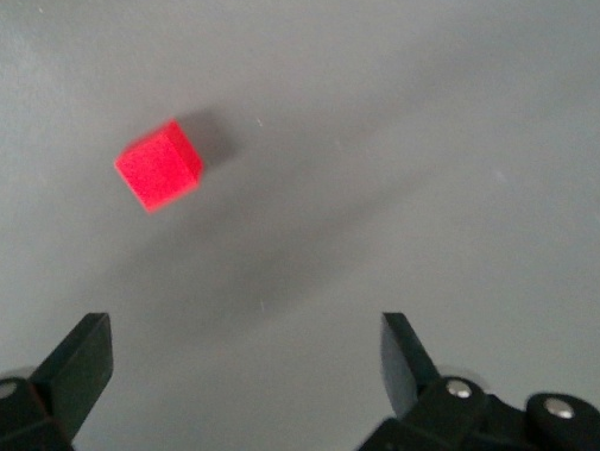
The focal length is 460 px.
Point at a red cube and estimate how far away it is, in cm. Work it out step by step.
Pixel: (159, 166)
Edges: (143, 137), (177, 197)
Size in pixels = sqrt((177 - 143)^2 + (197 - 137)^2) = 69 px
Physical size: about 3.7 cm
Distance = focal length * physical size / size in pixels = 460 * 3.7 / 69 = 24.7 cm
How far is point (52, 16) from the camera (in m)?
0.261
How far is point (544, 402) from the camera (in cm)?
9.8
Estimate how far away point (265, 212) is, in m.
0.308
